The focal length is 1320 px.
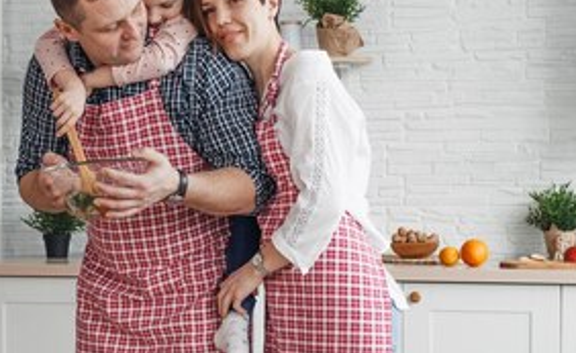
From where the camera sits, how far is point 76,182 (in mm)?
2396

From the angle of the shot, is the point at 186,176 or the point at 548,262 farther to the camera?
the point at 548,262

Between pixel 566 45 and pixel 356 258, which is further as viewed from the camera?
pixel 566 45

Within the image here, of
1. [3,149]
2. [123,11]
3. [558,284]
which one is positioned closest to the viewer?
[123,11]

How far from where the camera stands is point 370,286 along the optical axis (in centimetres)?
266

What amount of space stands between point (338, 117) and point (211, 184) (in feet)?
0.96

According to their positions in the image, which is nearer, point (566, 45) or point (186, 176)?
point (186, 176)

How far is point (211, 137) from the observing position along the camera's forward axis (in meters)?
2.48

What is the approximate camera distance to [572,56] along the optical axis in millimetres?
4958

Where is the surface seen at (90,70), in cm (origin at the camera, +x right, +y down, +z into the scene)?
(-38, -21, 254)

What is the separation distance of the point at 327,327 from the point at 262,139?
40cm

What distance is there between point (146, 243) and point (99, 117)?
256 mm

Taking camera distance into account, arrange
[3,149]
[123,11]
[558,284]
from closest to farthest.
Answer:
[123,11]
[558,284]
[3,149]

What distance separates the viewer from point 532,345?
4448mm

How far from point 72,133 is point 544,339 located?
2.45 m

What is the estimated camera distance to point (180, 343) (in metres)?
2.50

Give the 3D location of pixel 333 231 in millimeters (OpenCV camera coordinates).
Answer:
(89, 106, 2564)

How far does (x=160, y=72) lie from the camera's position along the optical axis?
7.93 ft

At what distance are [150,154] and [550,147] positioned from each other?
9.57 ft

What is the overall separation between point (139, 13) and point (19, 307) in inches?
105

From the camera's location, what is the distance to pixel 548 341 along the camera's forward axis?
4.43m

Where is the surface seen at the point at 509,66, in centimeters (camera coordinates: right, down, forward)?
(84, -42, 501)

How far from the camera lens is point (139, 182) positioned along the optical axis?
2.31m
